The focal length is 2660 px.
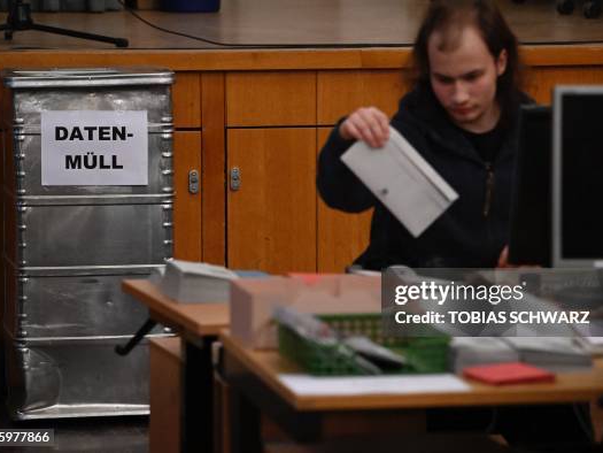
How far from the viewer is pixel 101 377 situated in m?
8.35

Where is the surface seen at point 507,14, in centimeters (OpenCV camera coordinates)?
(110, -114, 1427)

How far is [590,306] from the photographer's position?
5237 millimetres

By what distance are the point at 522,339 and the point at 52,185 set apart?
3.79m

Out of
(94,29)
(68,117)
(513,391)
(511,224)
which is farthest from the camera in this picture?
(94,29)

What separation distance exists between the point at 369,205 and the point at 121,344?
2.55 m

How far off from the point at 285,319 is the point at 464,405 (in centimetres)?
41

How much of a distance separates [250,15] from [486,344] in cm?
946

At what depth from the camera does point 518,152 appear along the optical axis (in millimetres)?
4954

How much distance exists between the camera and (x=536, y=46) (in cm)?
947

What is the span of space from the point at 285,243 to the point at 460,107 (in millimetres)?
3623

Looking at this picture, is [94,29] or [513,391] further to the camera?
[94,29]

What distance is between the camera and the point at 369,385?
13.7 ft

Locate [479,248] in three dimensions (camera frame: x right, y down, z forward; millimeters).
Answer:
(384, 48, 5730)

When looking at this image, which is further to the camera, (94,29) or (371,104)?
(94,29)

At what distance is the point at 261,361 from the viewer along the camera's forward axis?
14.5ft

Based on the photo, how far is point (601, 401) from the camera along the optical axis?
426cm

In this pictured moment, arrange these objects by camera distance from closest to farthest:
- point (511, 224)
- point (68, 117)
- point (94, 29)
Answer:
point (511, 224) → point (68, 117) → point (94, 29)

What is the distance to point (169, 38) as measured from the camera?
10.7 m

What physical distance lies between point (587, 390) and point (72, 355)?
4224 mm

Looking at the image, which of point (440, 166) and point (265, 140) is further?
point (265, 140)

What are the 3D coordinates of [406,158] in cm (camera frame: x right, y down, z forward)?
(20, -13, 519)

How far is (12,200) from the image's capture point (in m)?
8.34
